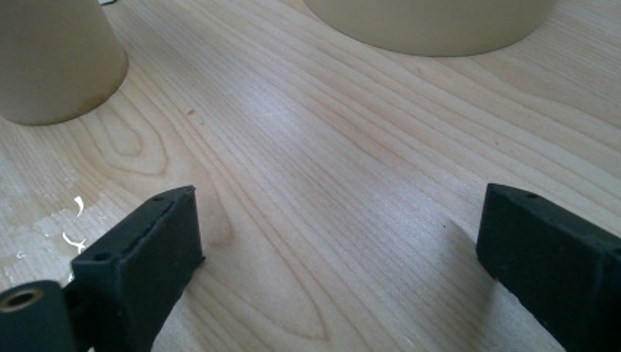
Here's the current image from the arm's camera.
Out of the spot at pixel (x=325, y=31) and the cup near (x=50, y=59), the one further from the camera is the spot at pixel (x=325, y=31).
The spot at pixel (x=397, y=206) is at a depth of 10.5 centimetres.
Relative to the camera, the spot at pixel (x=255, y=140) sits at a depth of 11.7 centimetres.
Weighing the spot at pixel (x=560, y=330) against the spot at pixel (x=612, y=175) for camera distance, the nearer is the spot at pixel (x=560, y=330).
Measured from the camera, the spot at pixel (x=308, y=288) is 9.3 centimetres away.
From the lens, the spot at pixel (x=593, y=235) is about 5.9 centimetres away.
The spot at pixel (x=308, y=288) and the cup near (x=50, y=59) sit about 11.1 centimetres from each other.
